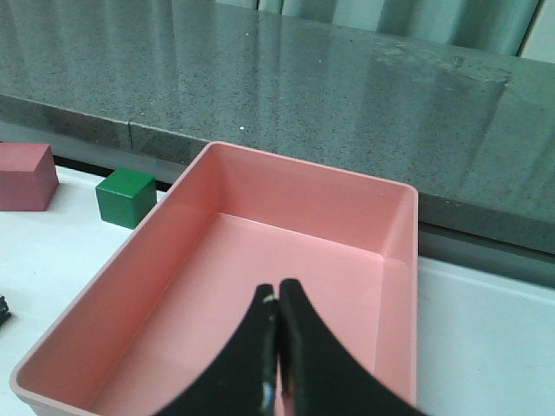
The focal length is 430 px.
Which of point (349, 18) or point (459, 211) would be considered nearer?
point (459, 211)

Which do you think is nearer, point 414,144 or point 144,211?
point 144,211

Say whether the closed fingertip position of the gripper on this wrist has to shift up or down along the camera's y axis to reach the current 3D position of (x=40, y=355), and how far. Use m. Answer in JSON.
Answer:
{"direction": "down", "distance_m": 0.068}

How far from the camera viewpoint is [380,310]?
0.45 m

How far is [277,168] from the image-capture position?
48.4 cm

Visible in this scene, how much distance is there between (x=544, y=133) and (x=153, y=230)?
0.57 m

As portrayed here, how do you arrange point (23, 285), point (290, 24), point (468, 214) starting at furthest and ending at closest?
point (290, 24), point (468, 214), point (23, 285)

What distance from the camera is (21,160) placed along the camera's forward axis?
49.7 cm

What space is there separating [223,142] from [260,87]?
7.64 inches

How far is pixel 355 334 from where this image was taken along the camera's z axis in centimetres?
42.5

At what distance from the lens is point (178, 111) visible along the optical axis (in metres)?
0.56

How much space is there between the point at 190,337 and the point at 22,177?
0.27 m

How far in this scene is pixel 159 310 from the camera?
0.41 metres

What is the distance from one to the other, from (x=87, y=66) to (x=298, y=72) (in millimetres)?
328

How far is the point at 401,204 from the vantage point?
47.0 centimetres

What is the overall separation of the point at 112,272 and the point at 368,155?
0.33 metres

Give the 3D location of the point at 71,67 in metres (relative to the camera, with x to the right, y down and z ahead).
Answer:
(-0.295, -0.190, 0.625)

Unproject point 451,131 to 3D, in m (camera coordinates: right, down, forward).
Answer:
(0.247, -0.093, 0.601)

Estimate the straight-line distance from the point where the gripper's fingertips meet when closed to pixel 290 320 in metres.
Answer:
0.03

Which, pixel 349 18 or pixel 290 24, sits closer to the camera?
pixel 290 24

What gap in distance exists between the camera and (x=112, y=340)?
0.35 metres

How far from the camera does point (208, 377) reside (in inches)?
2.81

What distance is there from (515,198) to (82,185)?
20.86 inches

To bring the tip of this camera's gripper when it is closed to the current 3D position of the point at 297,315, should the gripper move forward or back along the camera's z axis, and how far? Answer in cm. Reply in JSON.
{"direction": "back", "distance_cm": 2.4}

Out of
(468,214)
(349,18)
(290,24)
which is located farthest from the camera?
(349,18)

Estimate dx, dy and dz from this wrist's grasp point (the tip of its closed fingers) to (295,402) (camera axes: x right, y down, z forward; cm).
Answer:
(0.0, 0.0, -4.9)

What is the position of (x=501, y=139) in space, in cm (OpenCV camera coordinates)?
(31.5, -8.2, 59.8)
